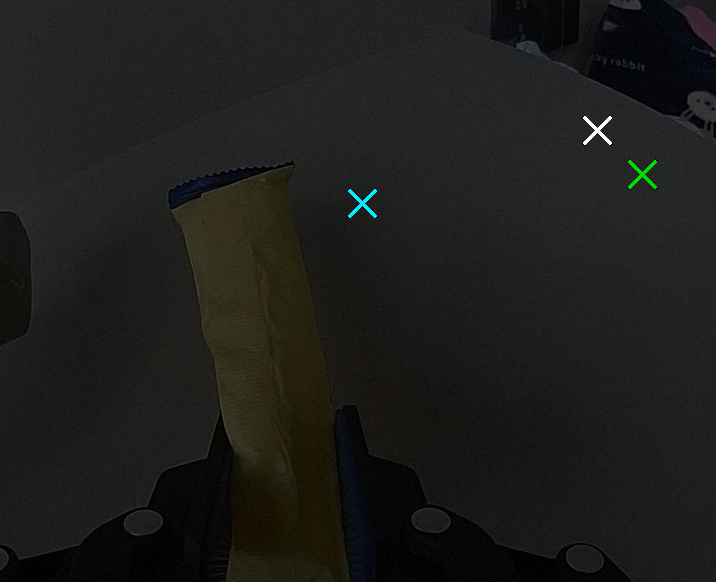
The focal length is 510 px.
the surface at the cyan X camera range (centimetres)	25
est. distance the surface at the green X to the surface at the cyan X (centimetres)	17
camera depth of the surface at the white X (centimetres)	30
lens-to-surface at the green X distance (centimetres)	26
